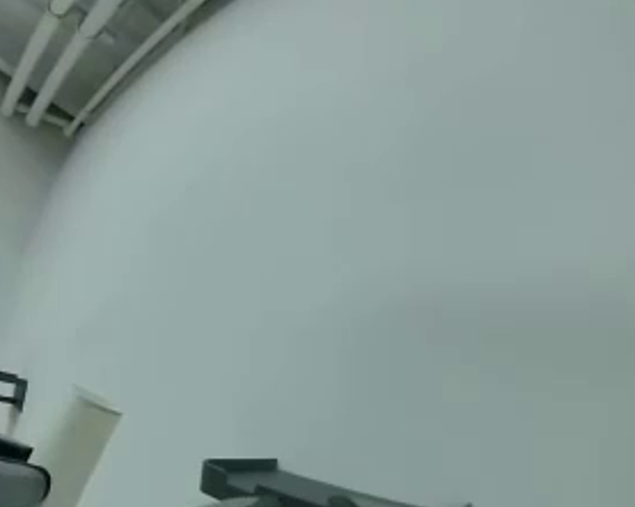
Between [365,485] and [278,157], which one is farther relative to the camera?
[278,157]

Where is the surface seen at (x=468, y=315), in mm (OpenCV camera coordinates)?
(123, 47, 266)

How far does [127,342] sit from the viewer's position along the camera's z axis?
516 mm

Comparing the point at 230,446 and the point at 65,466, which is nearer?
the point at 65,466

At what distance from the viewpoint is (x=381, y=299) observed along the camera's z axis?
0.313 metres

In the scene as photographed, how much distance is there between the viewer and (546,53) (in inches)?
13.90

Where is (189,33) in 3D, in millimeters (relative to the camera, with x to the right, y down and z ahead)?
(-531, -967, 1379)

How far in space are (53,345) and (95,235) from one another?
1.007ft

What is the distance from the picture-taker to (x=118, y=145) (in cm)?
111.8

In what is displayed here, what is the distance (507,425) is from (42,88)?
2361mm

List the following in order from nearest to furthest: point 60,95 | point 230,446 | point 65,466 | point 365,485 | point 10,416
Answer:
point 65,466 → point 365,485 → point 230,446 → point 10,416 → point 60,95

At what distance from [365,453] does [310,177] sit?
1.078 ft

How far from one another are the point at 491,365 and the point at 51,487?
0.323m

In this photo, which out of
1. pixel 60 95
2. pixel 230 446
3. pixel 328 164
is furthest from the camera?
pixel 60 95

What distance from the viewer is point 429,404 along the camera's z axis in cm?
24.7

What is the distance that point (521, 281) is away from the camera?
25.7 cm

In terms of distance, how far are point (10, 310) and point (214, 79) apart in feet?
4.621

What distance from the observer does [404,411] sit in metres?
0.254

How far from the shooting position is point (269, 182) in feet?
1.615

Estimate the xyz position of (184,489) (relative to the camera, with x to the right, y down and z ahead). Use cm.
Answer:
(-15.6, 26.7, 32.2)

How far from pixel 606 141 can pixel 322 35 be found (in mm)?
548

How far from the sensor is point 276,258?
16.21 inches

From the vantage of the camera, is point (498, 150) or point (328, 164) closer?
point (498, 150)
